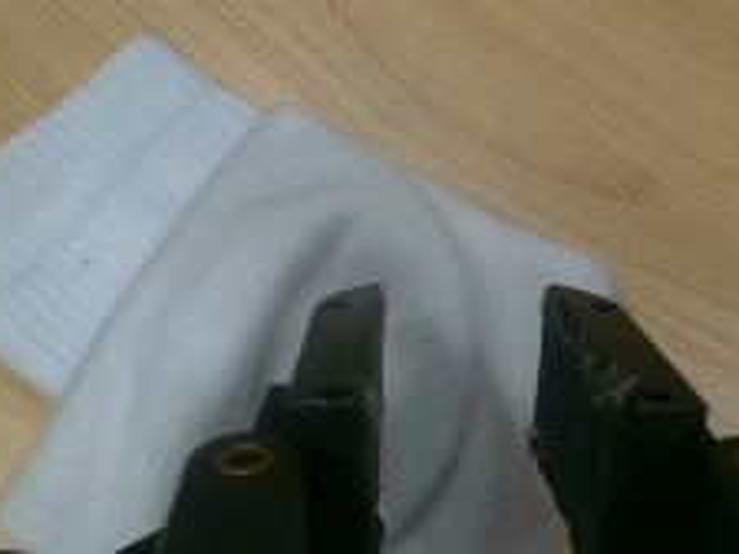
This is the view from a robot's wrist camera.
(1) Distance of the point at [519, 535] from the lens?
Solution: It's about 4 inches away.
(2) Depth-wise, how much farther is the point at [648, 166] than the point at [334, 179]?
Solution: The point at [648, 166] is farther by 1 inch.
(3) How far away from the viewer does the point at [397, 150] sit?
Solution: Roughly 6 inches.
